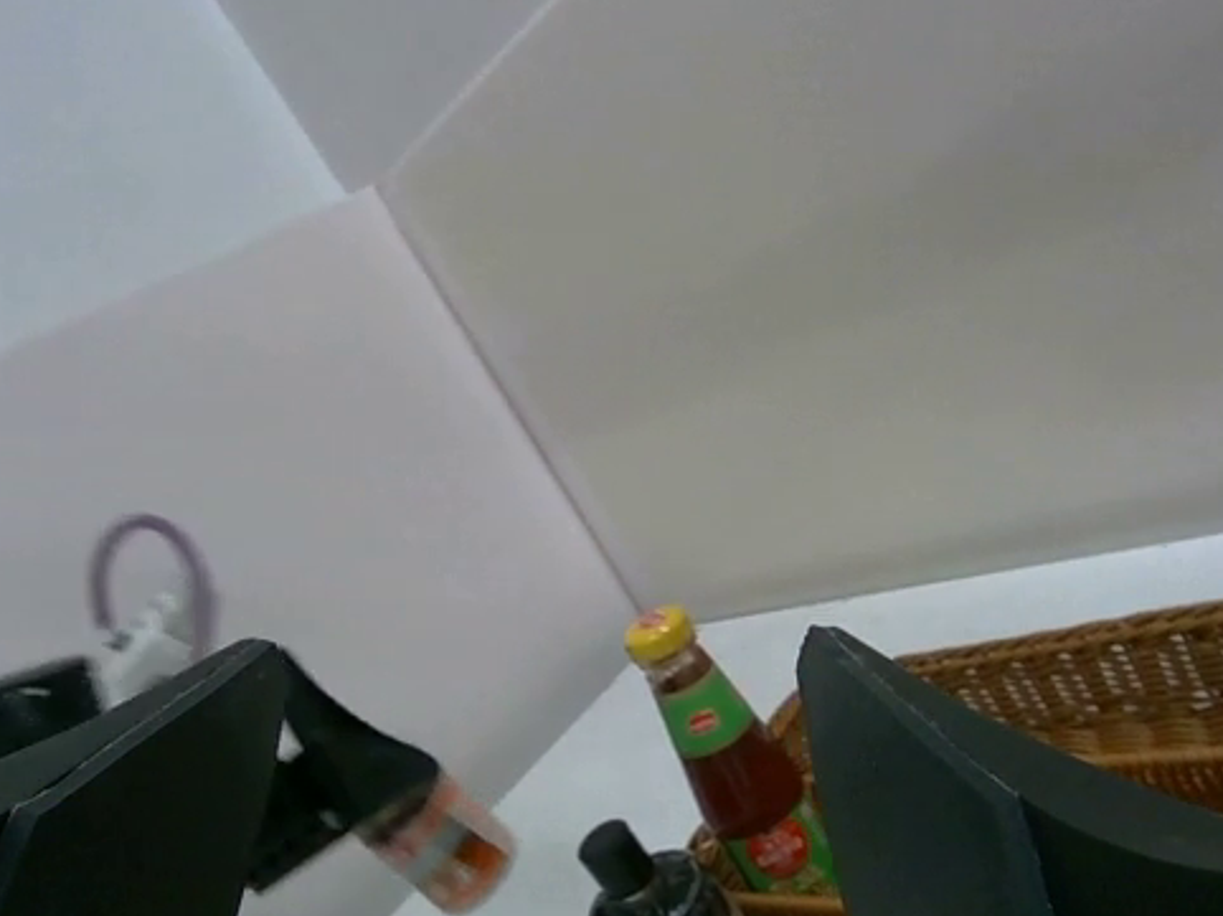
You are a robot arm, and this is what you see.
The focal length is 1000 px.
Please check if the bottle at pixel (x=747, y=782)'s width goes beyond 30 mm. Yes
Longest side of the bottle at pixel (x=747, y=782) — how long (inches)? 5.8 in
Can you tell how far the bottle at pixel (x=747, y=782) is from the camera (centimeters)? 46.2 cm
